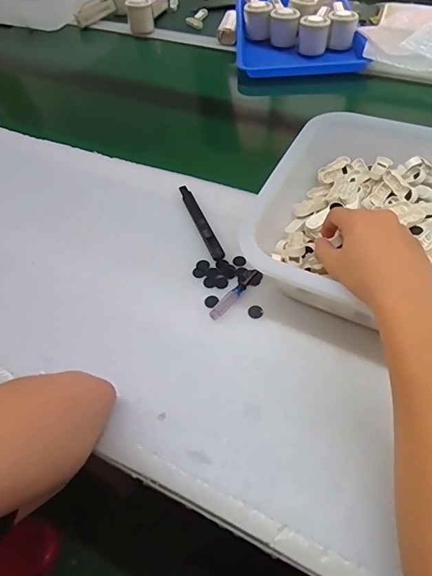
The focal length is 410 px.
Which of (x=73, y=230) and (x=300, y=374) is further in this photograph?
(x=73, y=230)

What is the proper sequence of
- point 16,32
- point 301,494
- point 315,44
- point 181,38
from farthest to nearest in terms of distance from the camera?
point 16,32
point 181,38
point 315,44
point 301,494

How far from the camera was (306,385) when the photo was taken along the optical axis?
382mm

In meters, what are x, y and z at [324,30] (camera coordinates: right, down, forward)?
(0.209, -0.496, 0.736)

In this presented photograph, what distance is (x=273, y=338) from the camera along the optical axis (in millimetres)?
412

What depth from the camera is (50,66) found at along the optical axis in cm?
101.2

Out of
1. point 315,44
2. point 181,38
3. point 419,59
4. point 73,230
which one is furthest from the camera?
point 181,38

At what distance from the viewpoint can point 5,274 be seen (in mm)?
571

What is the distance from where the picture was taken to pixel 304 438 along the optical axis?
0.356 metres

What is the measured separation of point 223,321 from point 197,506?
16.3 centimetres

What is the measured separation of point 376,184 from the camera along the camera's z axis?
460 millimetres

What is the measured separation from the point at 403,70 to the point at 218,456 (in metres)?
0.695

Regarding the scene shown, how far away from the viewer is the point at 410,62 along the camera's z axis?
0.669 m

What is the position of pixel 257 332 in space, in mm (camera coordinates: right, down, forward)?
(43, 43, 417)

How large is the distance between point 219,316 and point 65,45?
2.986 feet

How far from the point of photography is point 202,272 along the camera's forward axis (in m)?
0.464

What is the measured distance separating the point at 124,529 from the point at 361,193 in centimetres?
93.8

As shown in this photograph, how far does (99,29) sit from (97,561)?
1211 millimetres

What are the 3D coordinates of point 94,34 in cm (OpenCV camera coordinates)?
(-29.2, -60.9, 93.8)

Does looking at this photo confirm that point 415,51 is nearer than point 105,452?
No

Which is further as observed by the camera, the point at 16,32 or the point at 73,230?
the point at 16,32

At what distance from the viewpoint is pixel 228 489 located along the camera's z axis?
334 mm

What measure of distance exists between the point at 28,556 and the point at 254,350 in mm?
885
